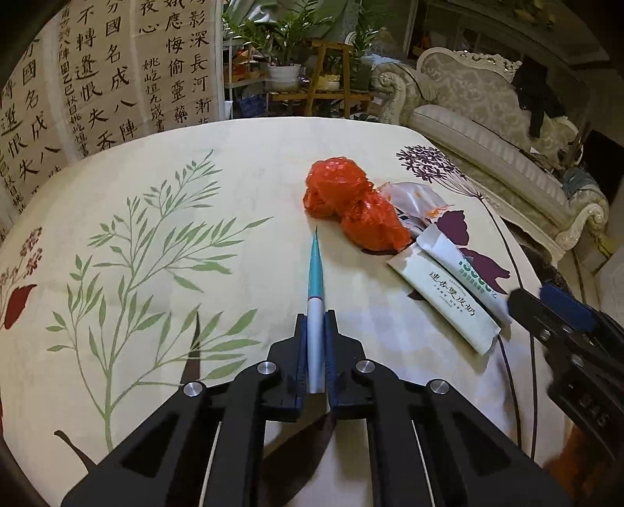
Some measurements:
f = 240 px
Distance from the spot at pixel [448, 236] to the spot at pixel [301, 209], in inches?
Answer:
~5.1in.
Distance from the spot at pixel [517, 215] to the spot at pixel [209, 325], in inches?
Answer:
~67.8in.
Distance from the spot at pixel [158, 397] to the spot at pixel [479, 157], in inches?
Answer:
~63.2in.
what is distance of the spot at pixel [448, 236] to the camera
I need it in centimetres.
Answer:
~18.5cm.
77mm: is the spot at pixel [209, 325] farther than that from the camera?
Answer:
Yes.
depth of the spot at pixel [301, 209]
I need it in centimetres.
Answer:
~18.7cm.
